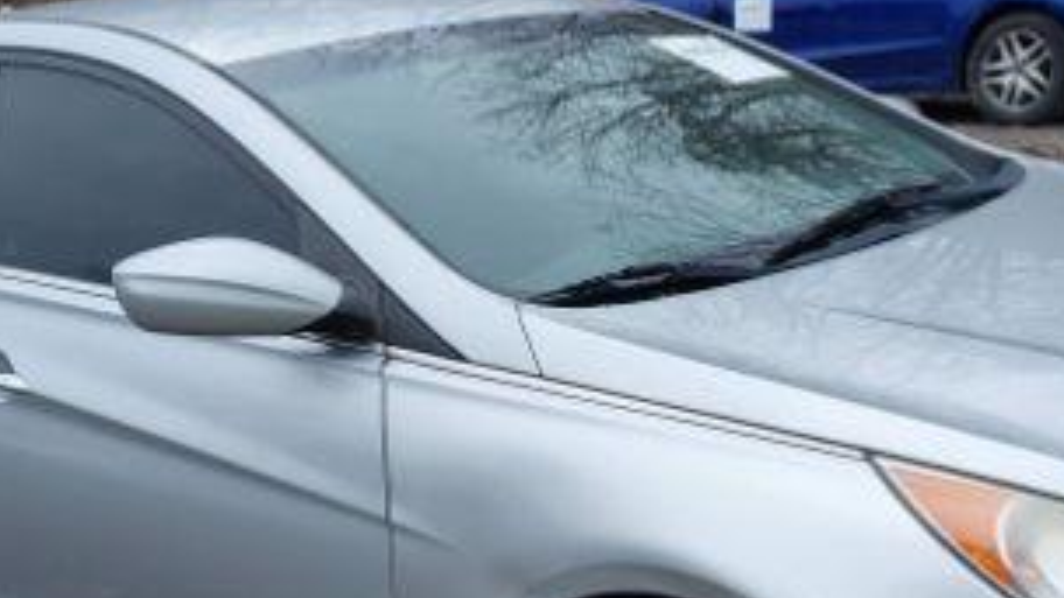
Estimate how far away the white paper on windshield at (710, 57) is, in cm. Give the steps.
Edge pixels: (650, 42), (785, 75)
Real size ~ 29.9 cm
Size in pixels = sqrt((785 - 650)**2 + (75 - 42)**2) = 139 px
Focal length ~ 2020 px
Distance from the camera = focal length * real size / size in pixels = 2020 * 29.9 / 139 = 434.5 cm
